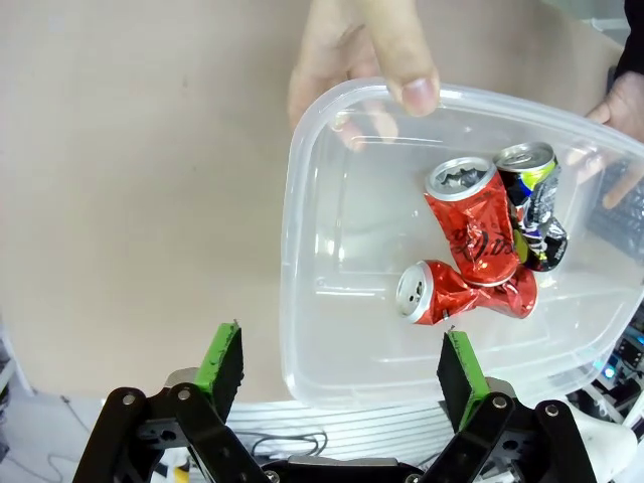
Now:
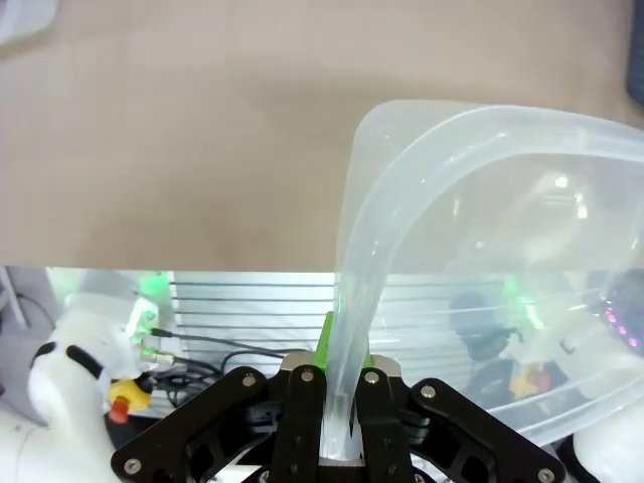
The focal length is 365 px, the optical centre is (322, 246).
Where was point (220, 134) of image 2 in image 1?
[271, 319]
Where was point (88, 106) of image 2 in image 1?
[158, 295]
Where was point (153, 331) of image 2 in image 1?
hidden
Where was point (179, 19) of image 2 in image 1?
[234, 235]
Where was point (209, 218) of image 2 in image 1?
[262, 371]
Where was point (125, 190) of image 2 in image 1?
[193, 355]
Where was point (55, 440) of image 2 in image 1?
out of view
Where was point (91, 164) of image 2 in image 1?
[163, 336]
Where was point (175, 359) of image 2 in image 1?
hidden
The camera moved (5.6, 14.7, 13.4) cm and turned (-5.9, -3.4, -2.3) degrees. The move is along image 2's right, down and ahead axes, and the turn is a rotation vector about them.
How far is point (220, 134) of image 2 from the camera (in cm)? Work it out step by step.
Match in image 1: (271, 319)
Lens distortion: too large to triangulate
Depth: about 32.3 cm
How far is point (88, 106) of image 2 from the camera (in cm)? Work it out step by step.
Match in image 1: (158, 295)
Lens distortion: too large to triangulate
Depth: about 28.9 cm
